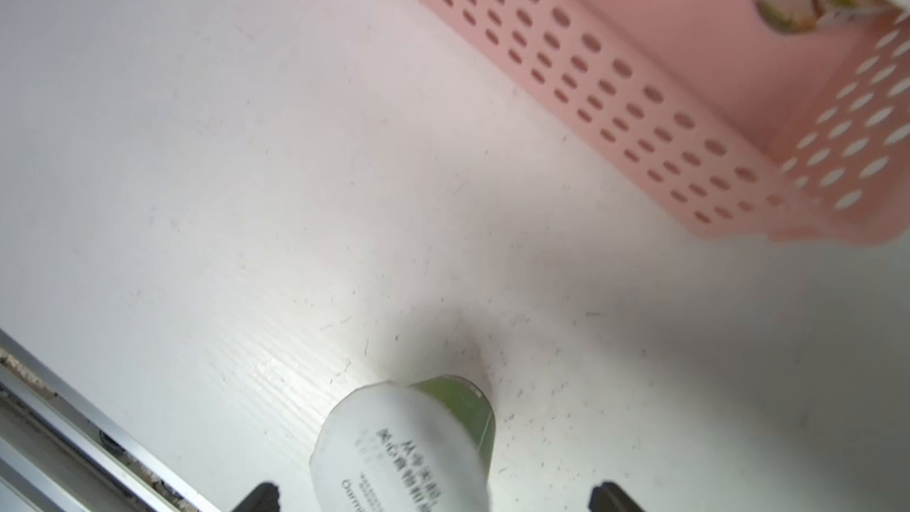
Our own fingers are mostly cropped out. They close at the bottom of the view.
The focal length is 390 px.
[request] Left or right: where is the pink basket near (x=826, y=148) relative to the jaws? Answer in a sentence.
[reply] From the hand's current position, the pink basket is to the right.
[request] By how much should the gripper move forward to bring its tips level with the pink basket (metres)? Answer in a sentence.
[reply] Ignoring sideways offset, the pink basket is ahead of the fingertips along the tool axis by 0.121m.
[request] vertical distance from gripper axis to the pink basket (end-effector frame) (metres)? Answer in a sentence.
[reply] From the hand camera's perspective, the pink basket is offset from the gripper centerline by 0.058m up.
